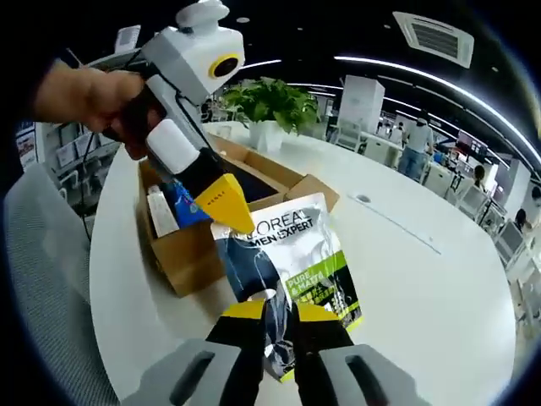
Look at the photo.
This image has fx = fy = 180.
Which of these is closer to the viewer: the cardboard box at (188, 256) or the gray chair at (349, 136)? The cardboard box.
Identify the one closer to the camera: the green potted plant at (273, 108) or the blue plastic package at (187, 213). The blue plastic package.
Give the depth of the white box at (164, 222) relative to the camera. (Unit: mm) 178 millimetres.
